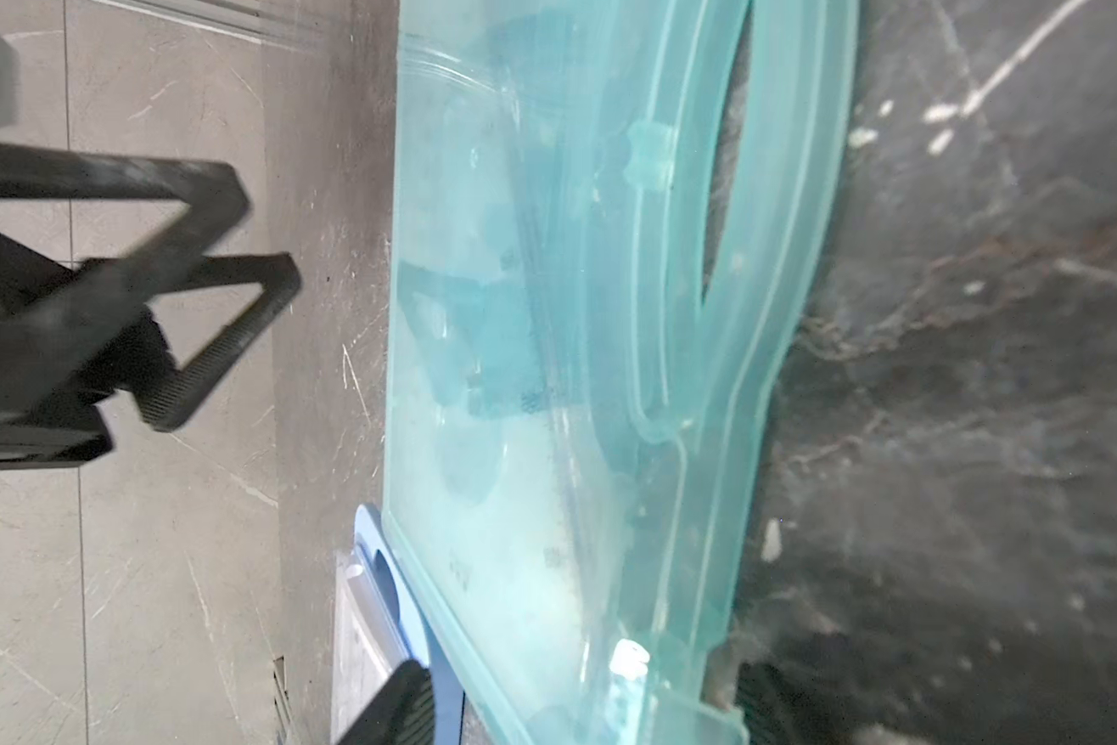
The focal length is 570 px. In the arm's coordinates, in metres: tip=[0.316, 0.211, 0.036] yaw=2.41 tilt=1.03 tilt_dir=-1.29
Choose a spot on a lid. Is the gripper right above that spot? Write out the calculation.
Lid: pixel (607, 619)
Going straight down, the gripper lands at: (685, 651)
Error right in the picture ≈ -0.029 m
Error up in the picture ≈ -0.004 m
Picture right, in the arm's axes = (cos(yaw), sin(yaw)) = (cos(2.41), sin(2.41)) = (-0.744, 0.668)
Picture up, in the arm's axes = (-sin(yaw), cos(yaw)) = (-0.668, -0.744)
Move = error right × picture right + error up × picture up = -0.029 × (-0.744, 0.668) + (-0.004) × (-0.668, -0.744) = (0.024, -0.016) m
Goal = tip + move = (0.316, 0.211) + (0.024, -0.016) = (0.340, 0.195) m
Distance to move = √(0.024² + (-0.016)²) = 0.029 m
Lined up (within 0.02 m)? 0.029 ≥ 0.02, so no
